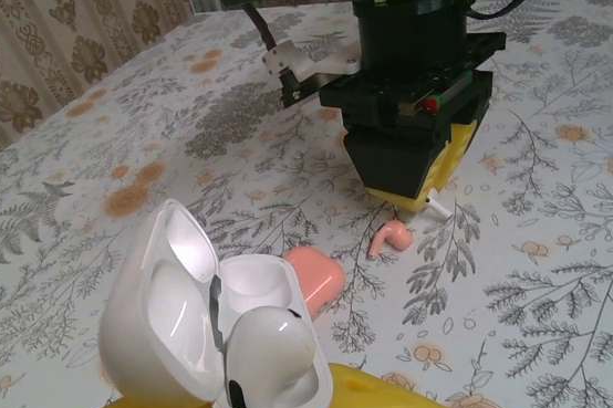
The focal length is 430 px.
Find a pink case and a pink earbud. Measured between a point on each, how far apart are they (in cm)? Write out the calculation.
Pink case: pixel (311, 278), depth ≈ 25.9 cm
Pink earbud: pixel (390, 239), depth ≈ 28.3 cm
Gap in the image plane ≈ 5.9 cm
Depth gap = 28.3 − 25.9 = 2.4 cm
Distance = √(gap in the image plane² + depth gap²) = √(5.9² + 2.4²) = 6.4 cm
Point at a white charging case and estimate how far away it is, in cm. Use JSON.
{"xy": [162, 345], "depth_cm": 6.0}
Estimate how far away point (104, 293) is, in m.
0.321
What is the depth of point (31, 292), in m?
0.341
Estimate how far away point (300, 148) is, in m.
0.397
